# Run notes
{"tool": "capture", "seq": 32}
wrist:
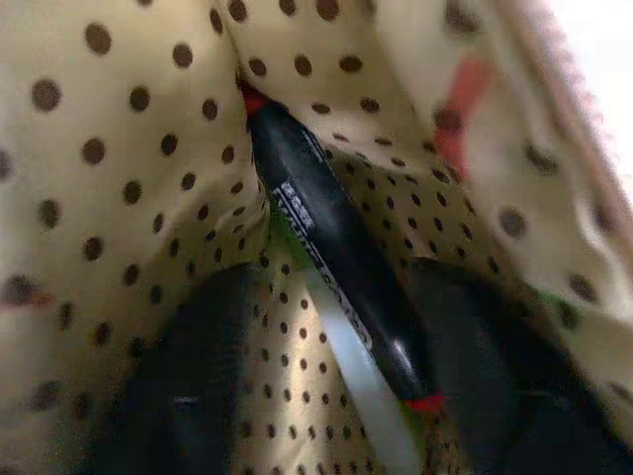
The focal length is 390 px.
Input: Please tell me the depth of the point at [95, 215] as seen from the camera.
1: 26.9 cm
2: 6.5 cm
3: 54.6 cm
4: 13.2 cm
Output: 2
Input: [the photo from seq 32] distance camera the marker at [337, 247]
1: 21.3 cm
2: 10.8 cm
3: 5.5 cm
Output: 2
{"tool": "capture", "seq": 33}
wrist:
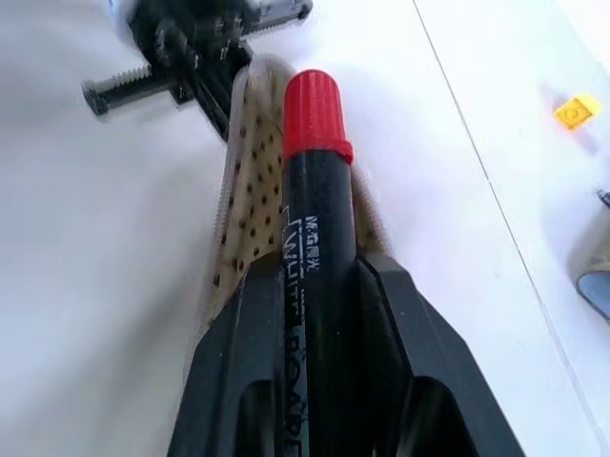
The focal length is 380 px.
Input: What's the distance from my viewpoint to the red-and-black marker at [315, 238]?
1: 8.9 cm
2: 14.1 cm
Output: 1
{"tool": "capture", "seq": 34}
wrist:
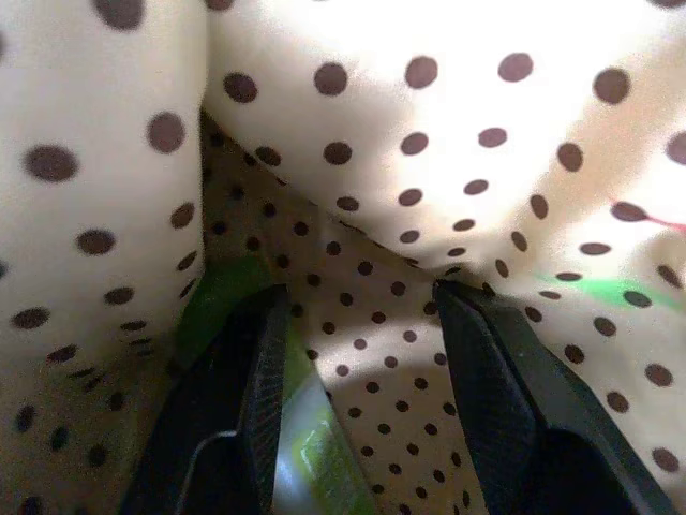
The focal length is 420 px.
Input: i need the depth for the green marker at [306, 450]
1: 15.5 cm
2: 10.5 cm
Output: 2
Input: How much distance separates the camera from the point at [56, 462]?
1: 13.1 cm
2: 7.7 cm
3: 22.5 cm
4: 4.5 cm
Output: 2
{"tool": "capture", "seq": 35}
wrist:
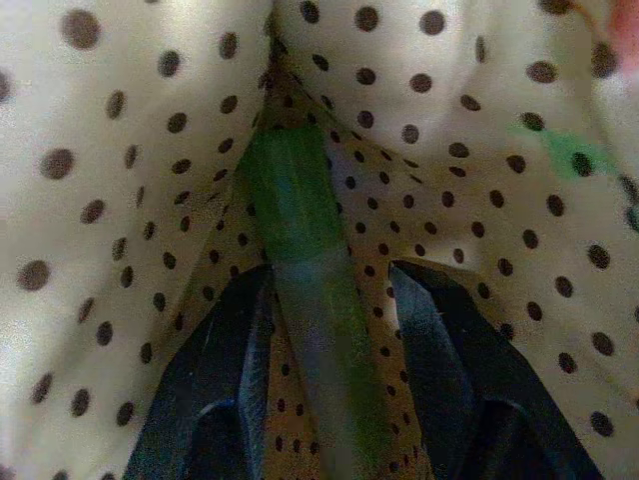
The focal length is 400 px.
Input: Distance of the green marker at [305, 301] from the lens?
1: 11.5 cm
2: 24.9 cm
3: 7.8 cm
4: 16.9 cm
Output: 1
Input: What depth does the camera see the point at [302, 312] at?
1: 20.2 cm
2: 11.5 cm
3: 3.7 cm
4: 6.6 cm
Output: 2
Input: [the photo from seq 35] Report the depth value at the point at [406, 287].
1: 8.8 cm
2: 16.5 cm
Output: 1
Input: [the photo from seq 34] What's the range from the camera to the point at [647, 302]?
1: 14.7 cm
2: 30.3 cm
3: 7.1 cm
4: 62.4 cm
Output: 3
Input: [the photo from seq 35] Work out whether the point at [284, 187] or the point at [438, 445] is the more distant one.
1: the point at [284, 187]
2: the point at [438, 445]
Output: 1
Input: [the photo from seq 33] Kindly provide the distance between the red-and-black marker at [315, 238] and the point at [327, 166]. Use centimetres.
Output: 2.3 cm.
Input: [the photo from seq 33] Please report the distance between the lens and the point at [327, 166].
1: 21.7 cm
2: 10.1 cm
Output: 2
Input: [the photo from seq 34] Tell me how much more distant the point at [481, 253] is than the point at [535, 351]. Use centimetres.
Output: 2.2 cm.
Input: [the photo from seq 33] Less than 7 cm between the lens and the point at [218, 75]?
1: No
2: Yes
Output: 1
